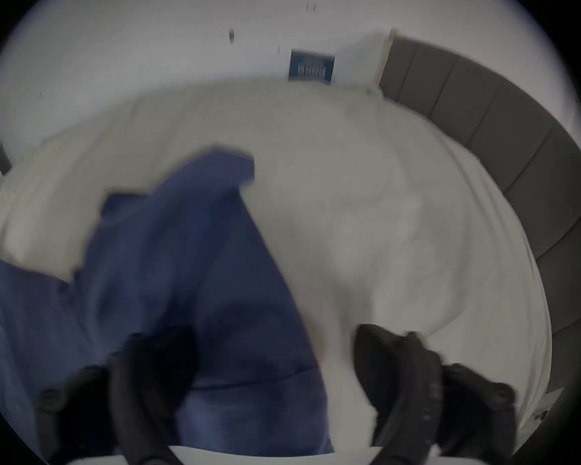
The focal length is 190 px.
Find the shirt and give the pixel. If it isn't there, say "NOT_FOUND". (172,268)
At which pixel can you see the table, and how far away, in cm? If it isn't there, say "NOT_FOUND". NOT_FOUND
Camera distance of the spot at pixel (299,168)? Looks like 20 centimetres.
